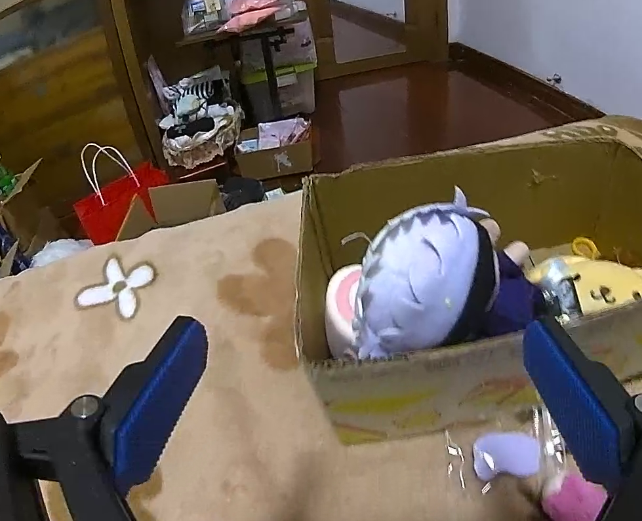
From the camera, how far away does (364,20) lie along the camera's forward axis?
1.748 m

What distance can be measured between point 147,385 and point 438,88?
1913 mm

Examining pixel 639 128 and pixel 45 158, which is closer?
pixel 639 128

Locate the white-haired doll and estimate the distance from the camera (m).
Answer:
[417, 297], 0.152 m

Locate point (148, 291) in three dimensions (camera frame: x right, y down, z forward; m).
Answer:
(-0.165, 0.033, 0.363)

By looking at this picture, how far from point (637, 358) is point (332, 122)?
1.484 meters

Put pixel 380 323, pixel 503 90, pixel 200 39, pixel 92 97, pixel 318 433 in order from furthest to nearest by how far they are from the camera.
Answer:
pixel 503 90, pixel 92 97, pixel 200 39, pixel 318 433, pixel 380 323

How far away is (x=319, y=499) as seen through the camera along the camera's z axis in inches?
8.46

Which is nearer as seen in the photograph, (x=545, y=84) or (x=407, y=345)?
(x=407, y=345)

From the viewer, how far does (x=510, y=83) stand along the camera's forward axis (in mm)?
1590

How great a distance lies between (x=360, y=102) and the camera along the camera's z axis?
1.659 meters

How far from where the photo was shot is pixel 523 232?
11.72 inches

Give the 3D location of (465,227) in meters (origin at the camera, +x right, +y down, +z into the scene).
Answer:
(0.060, -0.013, 0.161)

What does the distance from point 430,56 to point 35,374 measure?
7.183ft

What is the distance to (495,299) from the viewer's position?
0.179m

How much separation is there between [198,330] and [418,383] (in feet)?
0.364

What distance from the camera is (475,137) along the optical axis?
134.8 centimetres

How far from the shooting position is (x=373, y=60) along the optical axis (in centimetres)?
187.4

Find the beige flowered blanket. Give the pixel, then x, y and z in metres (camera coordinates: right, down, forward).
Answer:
(44, 356), at (-0.269, 0.102, 0.317)
